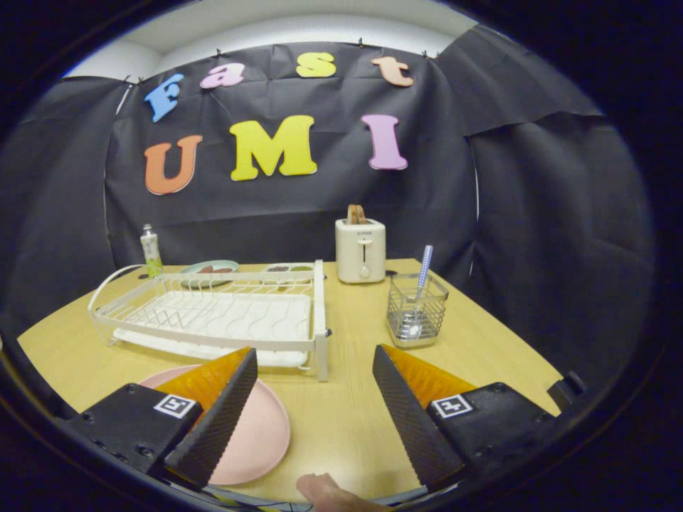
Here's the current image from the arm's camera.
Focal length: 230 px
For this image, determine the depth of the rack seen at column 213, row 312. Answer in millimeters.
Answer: It's roughly 412 millimeters from the lens.
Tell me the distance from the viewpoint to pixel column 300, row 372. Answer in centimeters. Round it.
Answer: Roughly 27 centimeters.
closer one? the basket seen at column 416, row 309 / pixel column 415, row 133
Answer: The basket seen at column 416, row 309 is nearer the lens.
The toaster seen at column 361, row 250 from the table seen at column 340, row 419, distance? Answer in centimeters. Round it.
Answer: Approximately 46 centimeters.
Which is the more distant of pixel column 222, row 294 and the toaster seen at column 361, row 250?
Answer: It would be the toaster seen at column 361, row 250.
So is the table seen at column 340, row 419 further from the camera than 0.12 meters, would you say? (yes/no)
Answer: yes
